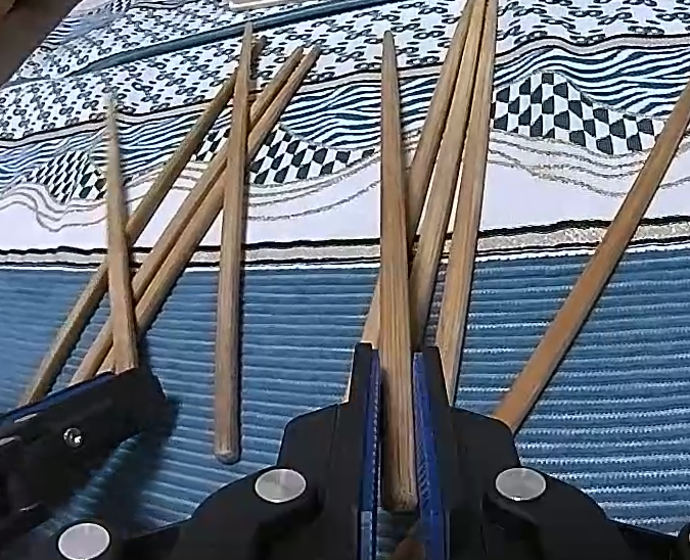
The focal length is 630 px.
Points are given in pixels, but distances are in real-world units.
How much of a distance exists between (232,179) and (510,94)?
0.116 m

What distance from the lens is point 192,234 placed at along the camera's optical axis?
24.3 cm

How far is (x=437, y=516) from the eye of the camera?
0.077 m

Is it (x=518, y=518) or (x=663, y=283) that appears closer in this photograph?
(x=518, y=518)

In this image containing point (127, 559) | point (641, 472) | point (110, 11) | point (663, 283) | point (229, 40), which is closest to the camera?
point (127, 559)

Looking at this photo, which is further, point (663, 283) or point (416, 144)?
point (416, 144)

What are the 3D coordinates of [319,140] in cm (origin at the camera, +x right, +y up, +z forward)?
(-1.1, 5.7, 25.4)

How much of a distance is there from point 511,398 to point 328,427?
72 millimetres

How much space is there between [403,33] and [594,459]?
0.723ft

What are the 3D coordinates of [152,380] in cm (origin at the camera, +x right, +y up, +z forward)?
(-5.9, -3.2, 18.6)

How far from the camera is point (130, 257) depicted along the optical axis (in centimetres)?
25.6

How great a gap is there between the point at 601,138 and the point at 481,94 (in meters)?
0.051

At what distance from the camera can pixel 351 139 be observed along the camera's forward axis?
0.250 metres

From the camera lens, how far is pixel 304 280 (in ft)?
0.699

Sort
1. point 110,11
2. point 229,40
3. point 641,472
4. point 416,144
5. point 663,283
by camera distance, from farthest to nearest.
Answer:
point 110,11, point 229,40, point 416,144, point 663,283, point 641,472

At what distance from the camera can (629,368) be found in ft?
0.498

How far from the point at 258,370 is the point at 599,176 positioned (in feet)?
0.414

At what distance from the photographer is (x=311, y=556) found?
0.238 feet

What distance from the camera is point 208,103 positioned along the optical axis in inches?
12.24

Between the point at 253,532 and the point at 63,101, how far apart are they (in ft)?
1.251

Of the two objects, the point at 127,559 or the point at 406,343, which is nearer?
the point at 127,559

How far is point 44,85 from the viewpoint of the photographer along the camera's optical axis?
410 mm

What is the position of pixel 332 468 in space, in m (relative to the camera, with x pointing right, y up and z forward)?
(-0.002, -0.027, 0.088)
